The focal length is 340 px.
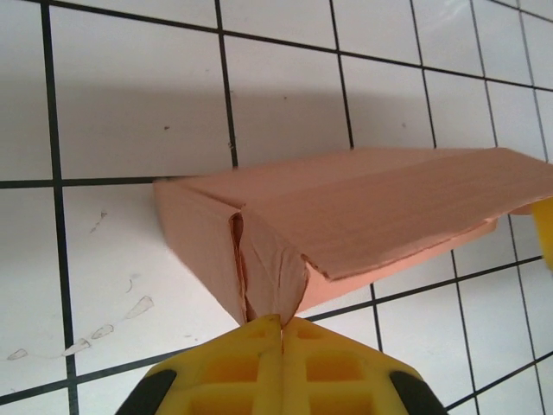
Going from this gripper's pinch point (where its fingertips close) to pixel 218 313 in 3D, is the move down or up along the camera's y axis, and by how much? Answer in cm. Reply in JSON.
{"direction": "down", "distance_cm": 2.8}

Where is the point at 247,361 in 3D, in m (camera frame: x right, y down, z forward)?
(-0.006, 0.032, 0.071)

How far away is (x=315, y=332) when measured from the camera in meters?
0.081

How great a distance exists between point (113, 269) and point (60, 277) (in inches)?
0.98

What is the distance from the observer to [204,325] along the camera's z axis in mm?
200

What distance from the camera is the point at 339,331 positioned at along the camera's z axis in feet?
0.795

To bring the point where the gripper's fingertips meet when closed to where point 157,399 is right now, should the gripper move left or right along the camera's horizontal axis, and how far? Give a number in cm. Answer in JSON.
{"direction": "left", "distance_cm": 2.1}

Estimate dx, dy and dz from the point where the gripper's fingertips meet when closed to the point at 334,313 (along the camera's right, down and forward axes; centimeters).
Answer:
(4.1, 4.0, 14.9)

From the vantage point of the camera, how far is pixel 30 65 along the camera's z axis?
17.7 cm

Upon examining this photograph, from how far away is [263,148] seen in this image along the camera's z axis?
0.233 meters

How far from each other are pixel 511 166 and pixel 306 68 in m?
0.160

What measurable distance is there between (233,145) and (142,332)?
0.124 meters

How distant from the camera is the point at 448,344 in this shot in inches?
11.46

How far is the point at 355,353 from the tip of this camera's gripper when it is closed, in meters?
0.028

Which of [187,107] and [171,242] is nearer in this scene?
[171,242]

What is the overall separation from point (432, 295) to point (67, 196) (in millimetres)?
279

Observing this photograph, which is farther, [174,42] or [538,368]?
[538,368]

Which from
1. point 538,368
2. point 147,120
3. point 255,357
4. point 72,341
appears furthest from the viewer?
point 538,368

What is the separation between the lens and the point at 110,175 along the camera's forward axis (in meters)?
0.188

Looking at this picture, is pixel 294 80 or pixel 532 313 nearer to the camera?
pixel 294 80

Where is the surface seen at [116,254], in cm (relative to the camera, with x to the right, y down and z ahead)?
(-8.6, 2.4, 18.4)

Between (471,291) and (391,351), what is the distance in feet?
0.360

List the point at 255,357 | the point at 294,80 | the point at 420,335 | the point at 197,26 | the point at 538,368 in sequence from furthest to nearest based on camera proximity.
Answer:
the point at 538,368
the point at 420,335
the point at 294,80
the point at 197,26
the point at 255,357

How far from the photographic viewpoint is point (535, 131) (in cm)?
40.3

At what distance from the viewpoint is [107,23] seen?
19.7 cm

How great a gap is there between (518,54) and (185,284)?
1.523 ft

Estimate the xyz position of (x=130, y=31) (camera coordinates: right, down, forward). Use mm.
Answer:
(-87, -106, 202)
